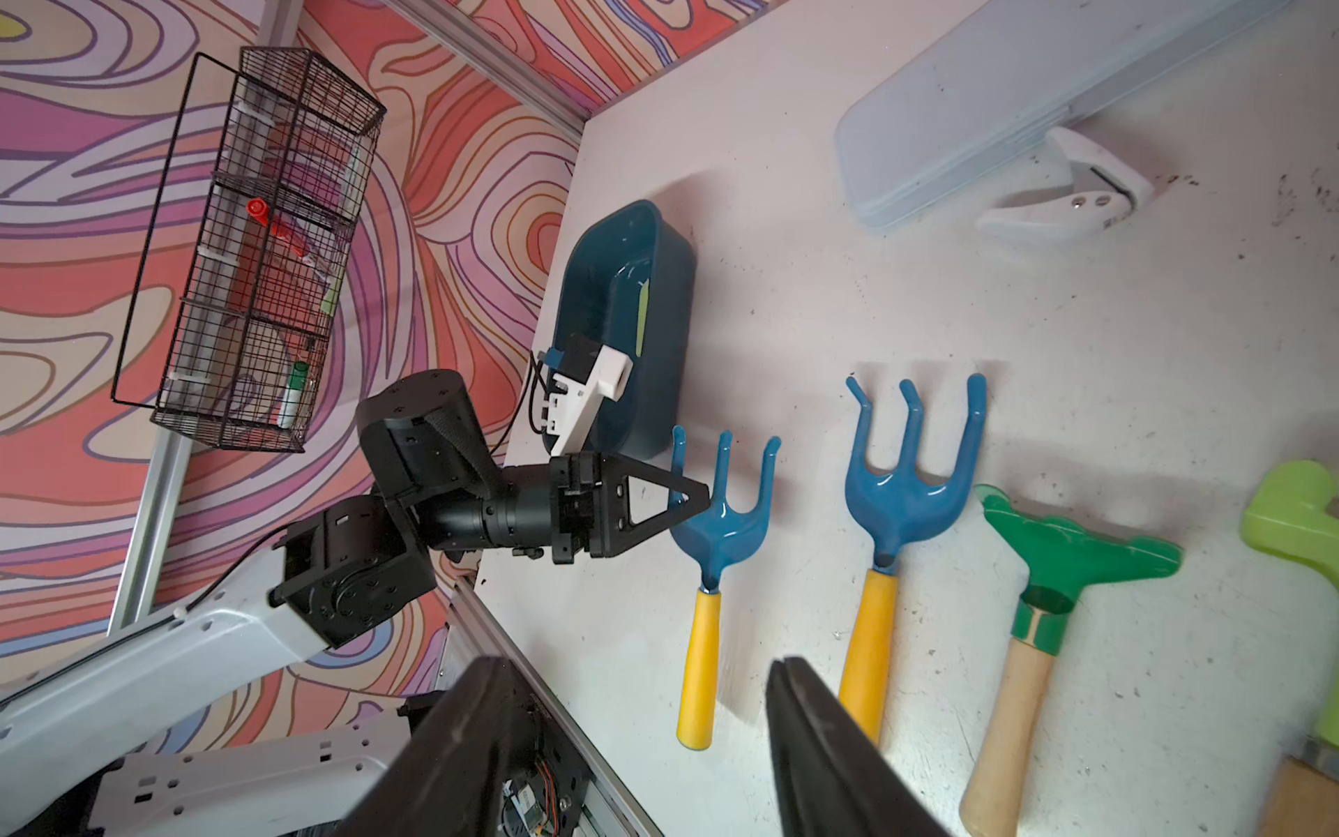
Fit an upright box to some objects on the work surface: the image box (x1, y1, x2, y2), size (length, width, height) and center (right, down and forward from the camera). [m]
white plastic clip: [976, 127, 1154, 242]; [0.055, 0.048, 0.024]; [0.216, -0.104, 0.266] m

